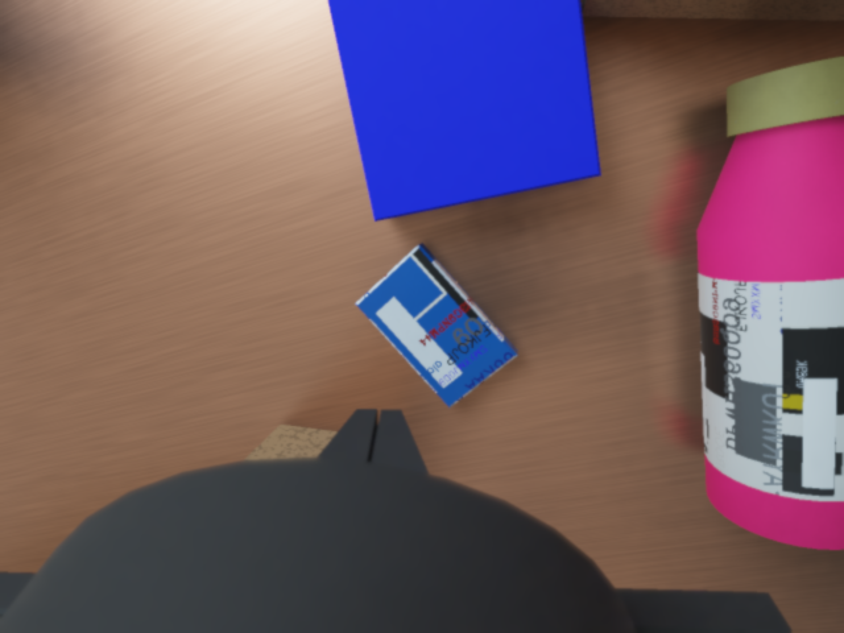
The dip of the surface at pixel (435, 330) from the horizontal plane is 0°.
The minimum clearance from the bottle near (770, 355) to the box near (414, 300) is 6 centimeters.
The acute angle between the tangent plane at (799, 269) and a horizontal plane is 22°.
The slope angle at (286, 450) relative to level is 90°.
